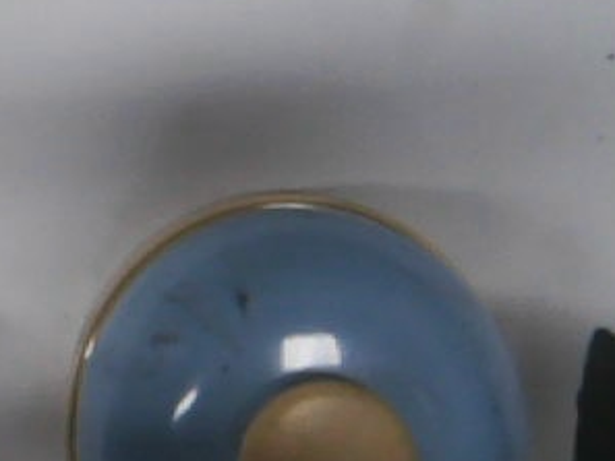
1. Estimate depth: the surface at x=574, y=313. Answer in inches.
That's 6.4 inches.
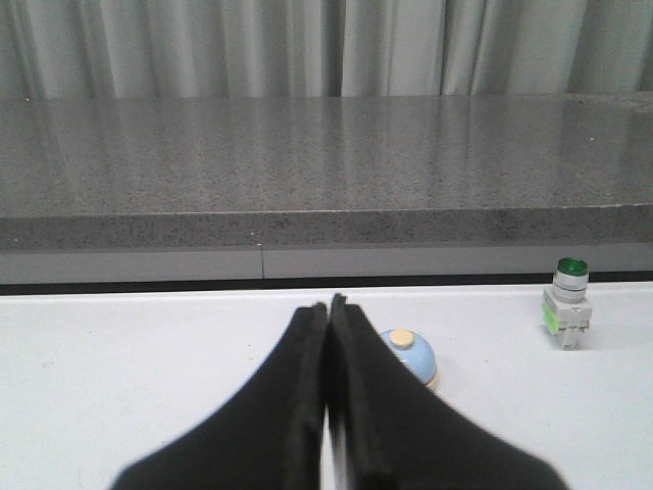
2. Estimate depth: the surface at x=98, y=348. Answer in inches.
That's 18.5 inches.
